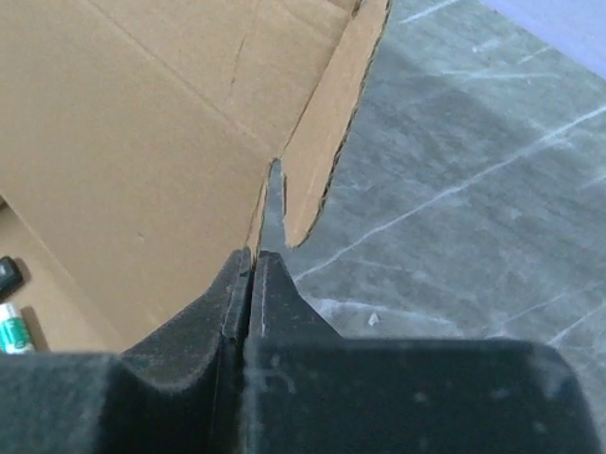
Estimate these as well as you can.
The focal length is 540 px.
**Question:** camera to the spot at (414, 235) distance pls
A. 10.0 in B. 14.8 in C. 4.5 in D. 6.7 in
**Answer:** B

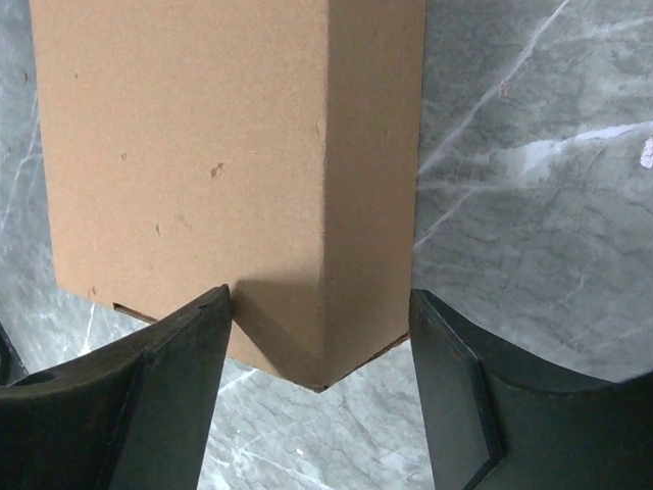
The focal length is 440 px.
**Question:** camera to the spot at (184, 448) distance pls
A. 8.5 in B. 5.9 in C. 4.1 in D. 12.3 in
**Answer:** C

